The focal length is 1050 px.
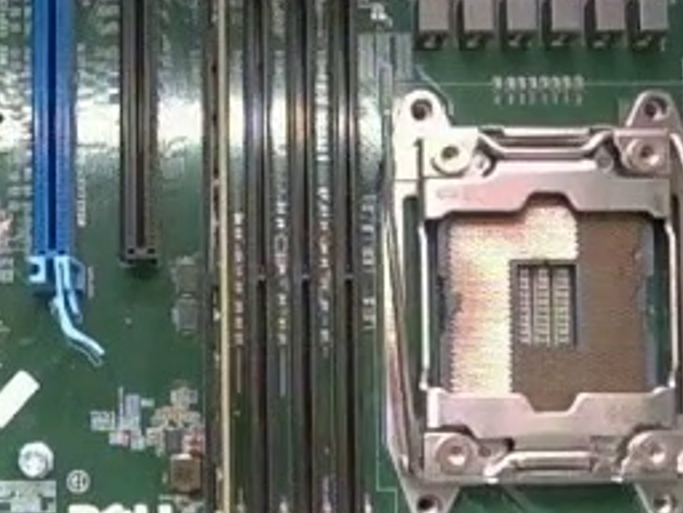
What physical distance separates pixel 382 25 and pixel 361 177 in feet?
0.124

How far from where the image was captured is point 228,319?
0.246 m

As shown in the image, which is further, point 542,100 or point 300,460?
point 542,100

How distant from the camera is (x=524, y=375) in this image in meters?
0.254

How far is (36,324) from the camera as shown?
24.3 cm

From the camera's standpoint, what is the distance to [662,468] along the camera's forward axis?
253mm

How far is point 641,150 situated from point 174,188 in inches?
4.33

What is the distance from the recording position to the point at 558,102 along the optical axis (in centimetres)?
26.9

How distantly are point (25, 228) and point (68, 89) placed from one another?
3.4cm

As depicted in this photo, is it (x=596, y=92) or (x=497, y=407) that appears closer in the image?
(x=497, y=407)

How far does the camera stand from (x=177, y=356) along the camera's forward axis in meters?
0.246

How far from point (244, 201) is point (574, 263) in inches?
3.12

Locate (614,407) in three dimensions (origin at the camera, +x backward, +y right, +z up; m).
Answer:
(-0.253, 0.063, -0.036)

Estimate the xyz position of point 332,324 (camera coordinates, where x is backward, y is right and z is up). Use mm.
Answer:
(-250, -3, -16)

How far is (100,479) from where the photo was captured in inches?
9.40

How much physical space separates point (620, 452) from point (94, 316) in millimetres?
127

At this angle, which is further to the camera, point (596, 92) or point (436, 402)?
point (596, 92)

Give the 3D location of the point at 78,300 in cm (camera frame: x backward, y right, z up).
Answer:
(-24.5, -6.2, -1.0)

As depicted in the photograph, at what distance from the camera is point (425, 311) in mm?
251

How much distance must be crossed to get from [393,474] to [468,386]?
2.7 cm

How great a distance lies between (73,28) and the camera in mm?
252
